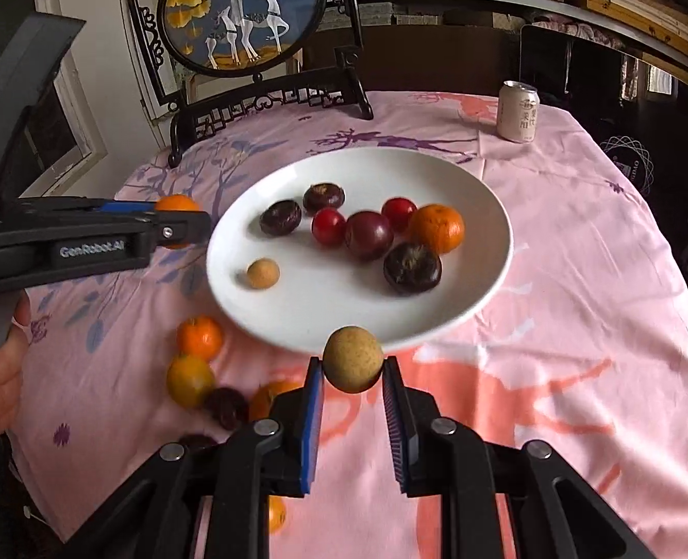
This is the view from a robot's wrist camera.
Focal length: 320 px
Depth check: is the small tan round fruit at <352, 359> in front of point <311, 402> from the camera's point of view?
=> No.
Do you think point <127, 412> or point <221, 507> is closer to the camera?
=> Point <221, 507>.
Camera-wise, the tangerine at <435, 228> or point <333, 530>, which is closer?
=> Point <333, 530>.
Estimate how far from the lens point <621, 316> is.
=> 18 cm.
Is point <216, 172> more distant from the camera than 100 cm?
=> No.
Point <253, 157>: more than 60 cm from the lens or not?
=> No.
